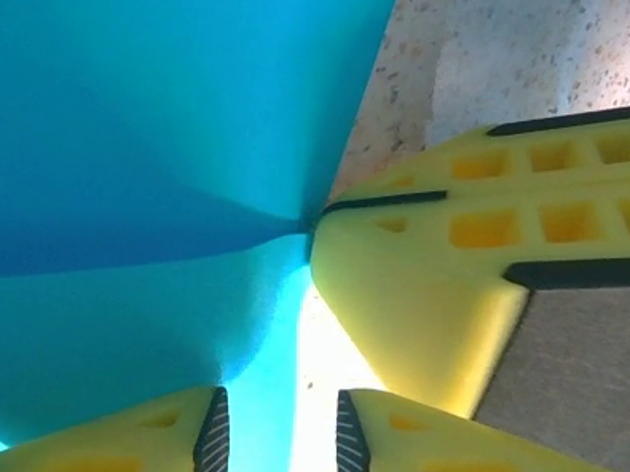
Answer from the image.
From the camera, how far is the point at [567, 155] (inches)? 4.4 in
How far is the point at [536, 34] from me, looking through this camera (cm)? 14.4 cm
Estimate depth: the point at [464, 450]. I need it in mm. 73 mm
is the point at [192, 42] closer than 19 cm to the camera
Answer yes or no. yes
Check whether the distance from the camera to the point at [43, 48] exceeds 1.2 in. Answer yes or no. yes
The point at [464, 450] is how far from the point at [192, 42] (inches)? 2.4 in
